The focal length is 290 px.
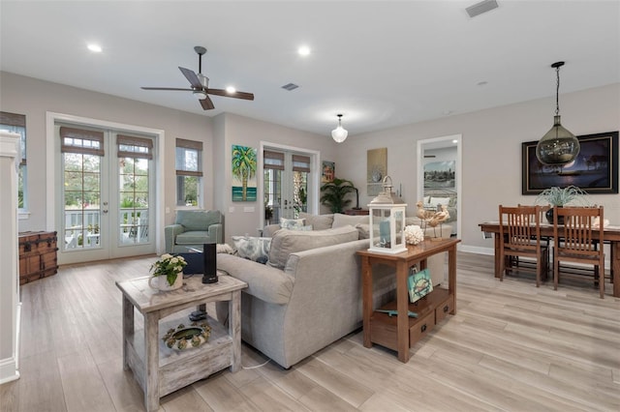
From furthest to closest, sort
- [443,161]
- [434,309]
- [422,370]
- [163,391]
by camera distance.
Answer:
1. [443,161]
2. [434,309]
3. [422,370]
4. [163,391]

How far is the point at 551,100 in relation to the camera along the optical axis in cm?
494

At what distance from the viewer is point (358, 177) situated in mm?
7805

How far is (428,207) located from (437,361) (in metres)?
6.92

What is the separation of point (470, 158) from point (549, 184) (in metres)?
1.38

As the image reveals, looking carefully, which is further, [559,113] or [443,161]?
[443,161]

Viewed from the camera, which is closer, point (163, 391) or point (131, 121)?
point (163, 391)

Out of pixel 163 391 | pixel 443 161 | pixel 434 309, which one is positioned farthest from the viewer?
pixel 443 161

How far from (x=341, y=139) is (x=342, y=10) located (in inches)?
120

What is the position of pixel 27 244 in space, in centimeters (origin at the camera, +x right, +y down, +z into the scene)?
(-371, 50, 376)

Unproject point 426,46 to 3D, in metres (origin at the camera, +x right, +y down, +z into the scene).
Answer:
(1.36, -1.86, 3.35)

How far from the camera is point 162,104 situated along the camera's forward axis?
5.45 meters

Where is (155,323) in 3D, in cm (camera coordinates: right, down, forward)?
(-81, 62, 150)

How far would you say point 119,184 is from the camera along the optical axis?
525 centimetres

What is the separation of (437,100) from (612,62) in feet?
7.12

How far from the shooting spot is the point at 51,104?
4422mm

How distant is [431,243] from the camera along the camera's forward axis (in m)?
2.52

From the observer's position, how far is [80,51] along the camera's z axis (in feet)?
11.5

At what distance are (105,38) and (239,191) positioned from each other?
3.41 meters

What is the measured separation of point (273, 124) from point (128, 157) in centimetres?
306

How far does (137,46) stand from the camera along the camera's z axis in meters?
3.37

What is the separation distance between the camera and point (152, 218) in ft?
18.6

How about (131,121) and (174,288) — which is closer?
(174,288)
